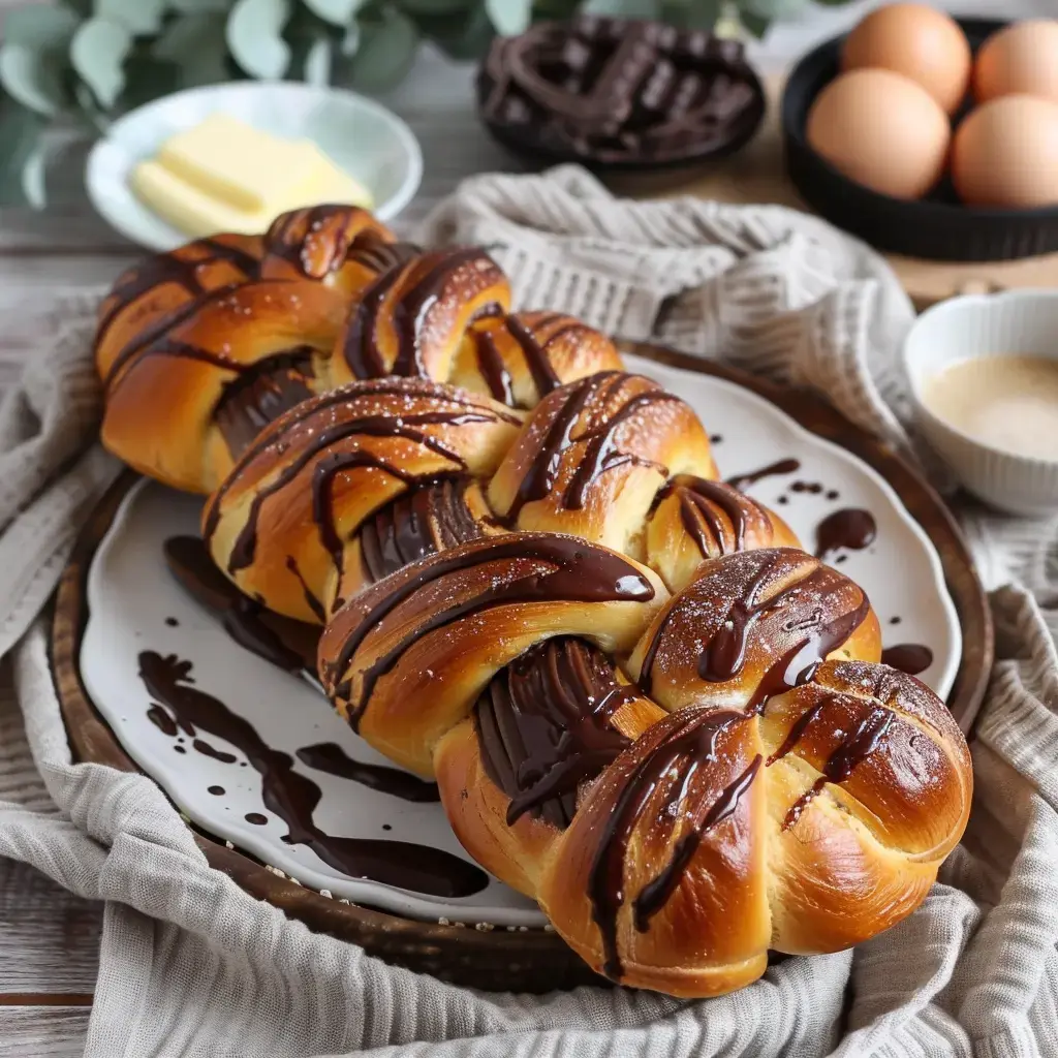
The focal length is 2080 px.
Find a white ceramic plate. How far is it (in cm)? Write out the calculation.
Pixel: (309, 718)
Endpoints: (119, 738), (919, 528)
Size in pixels = √((919 - 119)² + (738 - 528)²) = 827 px
Real size ≈ 26.5 cm
Distance = focal length × real size / size in pixels = 2080 × 26.5 / 827 = 66.7 cm
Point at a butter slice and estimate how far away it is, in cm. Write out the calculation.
Pixel: (237, 178)
Endpoints: (129, 182), (358, 182)
Size in pixels = 358 - 129 = 229 px
Real size ≈ 9.3 cm
Distance = focal length × real size / size in pixels = 2080 × 9.3 / 229 = 84.5 cm
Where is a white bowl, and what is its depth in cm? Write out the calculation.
Pixel: (272, 114)
Endpoints: (88, 161), (411, 132)
Size in pixels = √((411 - 88)² + (161 - 132)²) = 324 px
Real size ≈ 14.0 cm
Distance = focal length × real size / size in pixels = 2080 × 14.0 / 324 = 89.9 cm
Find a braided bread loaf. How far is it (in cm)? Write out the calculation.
Pixel: (663, 745)
Endpoints: (324, 628), (950, 850)
Size in pixels = √((950 - 324)² + (850 - 628)²) = 664 px
Real size ≈ 18.1 cm
Distance = focal length × real size / size in pixels = 2080 × 18.1 / 664 = 56.7 cm
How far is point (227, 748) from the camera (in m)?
0.638
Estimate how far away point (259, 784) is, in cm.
62.6
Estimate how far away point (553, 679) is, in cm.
57.6
